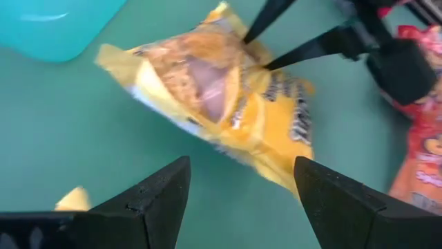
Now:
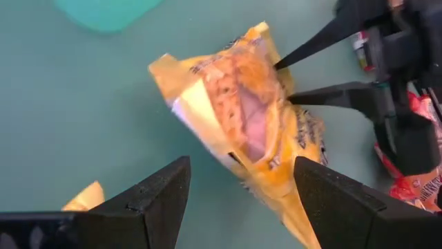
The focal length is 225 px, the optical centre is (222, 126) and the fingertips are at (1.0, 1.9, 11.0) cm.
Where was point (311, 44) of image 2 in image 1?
[269, 8]
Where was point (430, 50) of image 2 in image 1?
out of view
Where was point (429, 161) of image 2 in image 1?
[425, 82]
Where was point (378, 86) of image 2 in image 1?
[347, 23]
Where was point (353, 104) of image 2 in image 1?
[326, 50]
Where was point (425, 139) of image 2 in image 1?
[412, 60]
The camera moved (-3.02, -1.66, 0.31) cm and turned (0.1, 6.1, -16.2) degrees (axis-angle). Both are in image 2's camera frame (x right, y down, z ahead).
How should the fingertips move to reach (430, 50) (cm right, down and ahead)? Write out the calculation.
In image 1: out of view, so can't triangulate
Depth by eye: about 12.1 cm
Right of the camera = (x - centre x) * depth / focal length = (430 - 222) * 12.1 / 225 = 11.2 cm
Down from the camera = (y - centre y) * depth / focal length = (50 - 126) * 12.1 / 225 = -4.1 cm
Offset = (right, down, depth) - fingertips = (11.2, -4.1, 12.1) - (1.0, 1.9, 11.0) = (10.2, -6.0, 1.1) cm
Would closing now pinch that exact spot? no
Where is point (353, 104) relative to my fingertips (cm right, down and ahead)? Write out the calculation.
In image 1: (326, 50)
Lens distortion: small
Corrected for the turn = (326, 50) rotated by (-0.1, -6.1, 16.2) degrees = (314, 81)
Shift in x = 314 - 353 = -39 px
Pixels from centre = 314 - 222 = 92 px
Depth = (focal length * move right - pixels from centre * move ahead) / shift = (225 * (-3.02) - 92 * 0.31) / (-39) = (-679.5 - 28.52) / (-39) = -708.02 / (-39) = 18.2 cm
Right of the camera = (x - centre x) * depth / focal length = (353 - 222) * 18.2 / 225 = 10.6 cm
Down from the camera = (y - centre y) * depth / focal length = (104 - 126) * 18.2 / 225 = -1.8 cm
Offset = (right, down, depth) - fingertips = (10.6, -1.8, 18.2) - (1.0, 1.9, 11.0) = (9.6, -3.7, 7.2) cm
Would closing now pinch that exact spot? no
